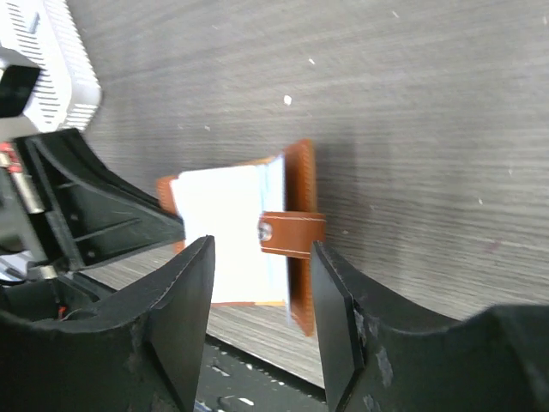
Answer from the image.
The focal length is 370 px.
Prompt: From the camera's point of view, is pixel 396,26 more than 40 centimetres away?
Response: No.

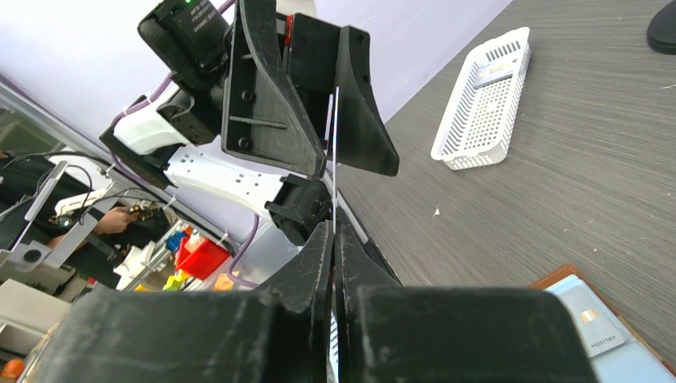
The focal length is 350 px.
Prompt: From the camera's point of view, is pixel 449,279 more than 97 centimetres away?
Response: No.

